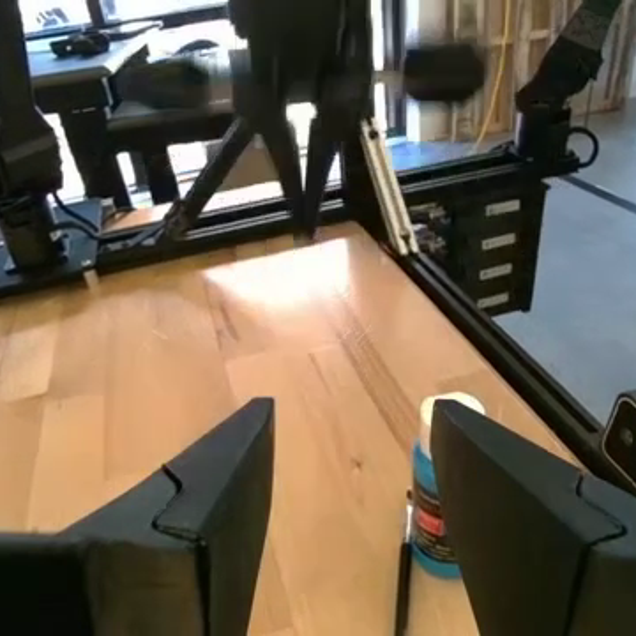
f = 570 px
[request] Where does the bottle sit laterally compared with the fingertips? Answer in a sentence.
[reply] Measured sideways from the fingers, the position of the bottle is 5.2 cm to the right.
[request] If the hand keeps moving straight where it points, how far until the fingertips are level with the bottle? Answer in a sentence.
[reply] Only counting the approach direction, the bottle is forward of the fingertip plane by 12.9 cm.
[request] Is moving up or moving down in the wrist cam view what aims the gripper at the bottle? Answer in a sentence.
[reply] Going by the hand-eye camera, the hand must shift toward the bottle down.
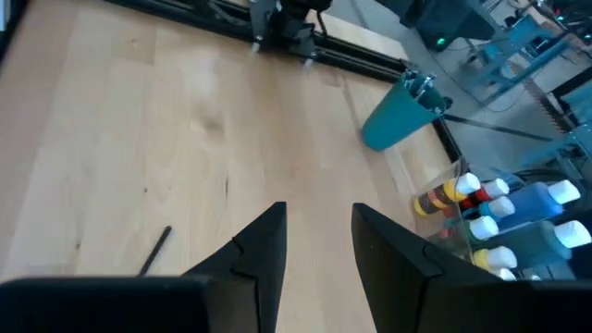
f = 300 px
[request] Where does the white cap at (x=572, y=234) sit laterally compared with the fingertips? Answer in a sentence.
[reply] Measured sideways from the fingers, the position of the white cap at (x=572, y=234) is 31.5 cm to the right.
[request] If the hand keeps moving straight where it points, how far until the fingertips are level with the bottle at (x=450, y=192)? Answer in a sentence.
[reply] Only counting the approach direction, the bottle at (x=450, y=192) is forward of the fingertip plane by 30.0 cm.
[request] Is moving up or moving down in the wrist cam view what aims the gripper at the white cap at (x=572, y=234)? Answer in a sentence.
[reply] Going by the hand-eye camera, the hand must shift toward the white cap at (x=572, y=234) down.
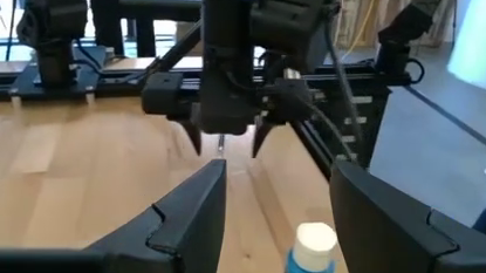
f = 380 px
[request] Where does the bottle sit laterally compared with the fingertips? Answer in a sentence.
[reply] Measured sideways from the fingers, the position of the bottle is 3.5 cm to the right.
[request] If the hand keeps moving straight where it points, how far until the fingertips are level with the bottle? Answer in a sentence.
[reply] Only counting the approach direction, the bottle is forward of the fingertip plane by 10.4 cm.
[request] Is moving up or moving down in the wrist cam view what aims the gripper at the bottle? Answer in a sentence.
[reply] Going by the hand-eye camera, the hand must shift toward the bottle down.
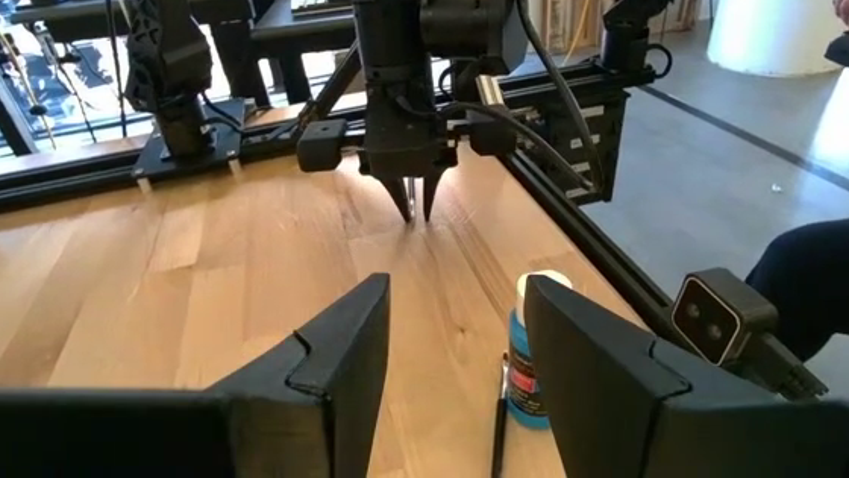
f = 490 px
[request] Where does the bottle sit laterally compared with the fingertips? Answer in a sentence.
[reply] Measured sideways from the fingers, the position of the bottle is 5.5 cm to the right.
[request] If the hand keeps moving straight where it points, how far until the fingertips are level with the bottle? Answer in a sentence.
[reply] Only counting the approach direction, the bottle is forward of the fingertip plane by 12.9 cm.
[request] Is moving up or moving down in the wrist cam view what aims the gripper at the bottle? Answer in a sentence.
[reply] Going by the hand-eye camera, the hand must shift toward the bottle down.
